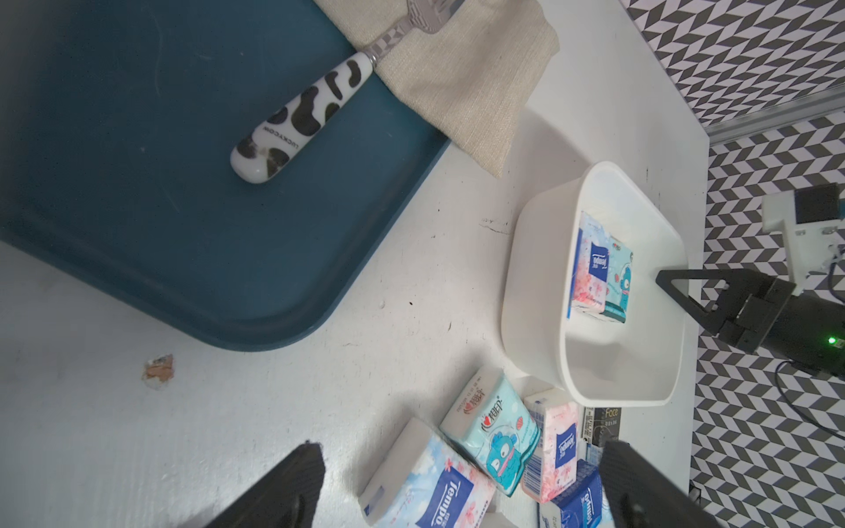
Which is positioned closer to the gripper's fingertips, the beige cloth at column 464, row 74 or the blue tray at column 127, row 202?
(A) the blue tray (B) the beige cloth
A
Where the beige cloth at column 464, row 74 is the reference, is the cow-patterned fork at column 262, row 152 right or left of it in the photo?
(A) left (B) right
A
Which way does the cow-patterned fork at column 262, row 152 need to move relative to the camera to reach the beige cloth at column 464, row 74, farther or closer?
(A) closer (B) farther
B
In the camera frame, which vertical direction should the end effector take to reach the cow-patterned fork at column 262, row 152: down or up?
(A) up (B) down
A
